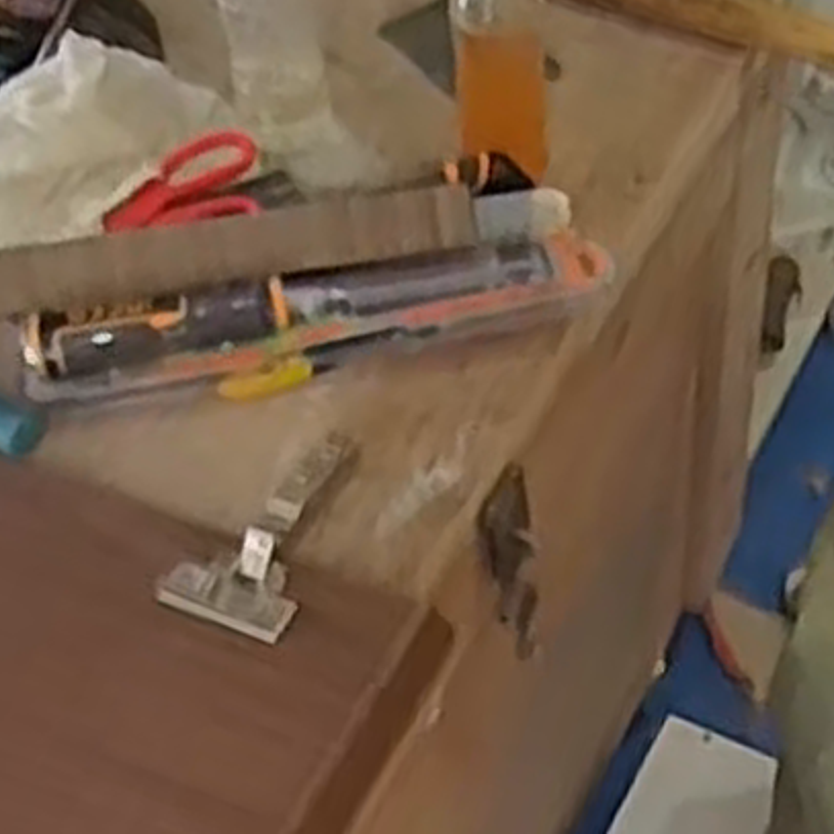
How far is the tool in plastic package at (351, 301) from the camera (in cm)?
86.2
